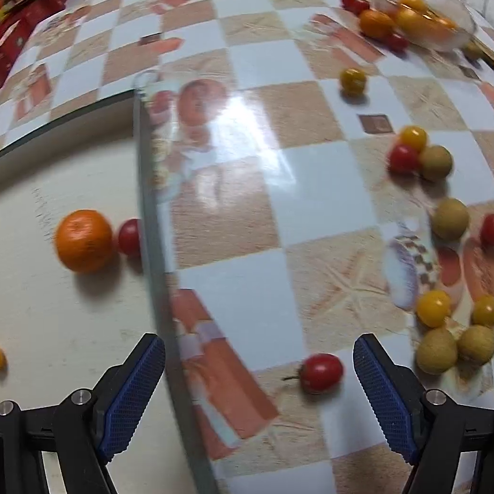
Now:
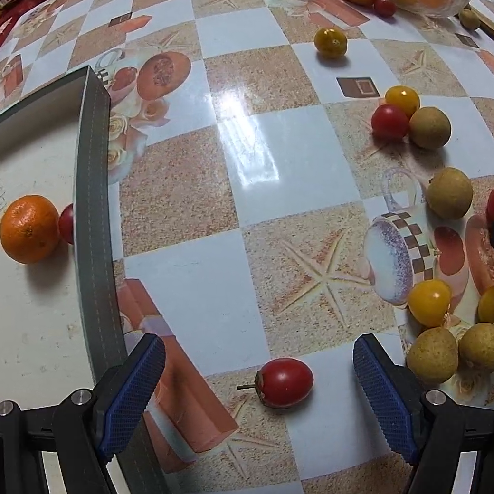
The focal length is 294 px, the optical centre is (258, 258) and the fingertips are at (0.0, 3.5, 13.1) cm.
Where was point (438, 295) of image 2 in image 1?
[440, 303]
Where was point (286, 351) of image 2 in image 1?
[320, 348]
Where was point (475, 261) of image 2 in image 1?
[470, 274]
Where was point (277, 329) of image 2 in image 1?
[312, 330]
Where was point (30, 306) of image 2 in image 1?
[79, 313]
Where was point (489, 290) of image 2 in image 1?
[482, 299]
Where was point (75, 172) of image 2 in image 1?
[137, 192]
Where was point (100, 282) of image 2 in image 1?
[156, 291]
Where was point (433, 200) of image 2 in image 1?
[437, 226]
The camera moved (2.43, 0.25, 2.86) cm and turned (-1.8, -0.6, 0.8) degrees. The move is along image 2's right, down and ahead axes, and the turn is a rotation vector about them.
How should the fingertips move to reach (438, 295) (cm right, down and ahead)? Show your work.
Match in image 1: (440, 303)
Lens distortion: too large to triangulate
Depth by eye ≈ 11.3 cm
Right of the camera ≈ 8.0 cm
Down from the camera ≈ 1.7 cm
Offset = (right, down, depth) − fingertips = (8.0, 1.7, 11.3) − (0.0, 3.5, 13.1) = (8.0, -1.8, -1.8) cm
Would the fingertips close on that exact spot? no
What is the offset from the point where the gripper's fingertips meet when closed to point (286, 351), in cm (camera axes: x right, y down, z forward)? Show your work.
Match in image 1: (320, 348)
Lens distortion: small
Corrected for the turn = (320, 348) rotated by (1.8, 0.6, -0.8) degrees = (324, 337)
Disparity in x = 324 − 286 = 38 px
Pixels from centre = 324 − 258 = 66 px
Depth = (focal length × move right − pixels from centre × move ahead) / disparity = (294 × 2.43 − 66 × 2.86) / 38 = (714.42 − 188.76) / 38 = 525.66 / 38 = 13.8 cm
Right of the camera = (x − centre x) × depth / focal length = (286 − 258) × 13.8 / 294 = 1.3 cm
Down from the camera = (y − centre y) × depth / focal length = (351 − 258) × 13.8 / 294 = 4.4 cm
Offset = (right, down, depth) − fingertips = (1.3, 4.4, 13.8) − (0.0, 3.5, 13.1) = (1.3, 0.9, 0.7) cm
Would the fingertips close on that exact spot? maybe
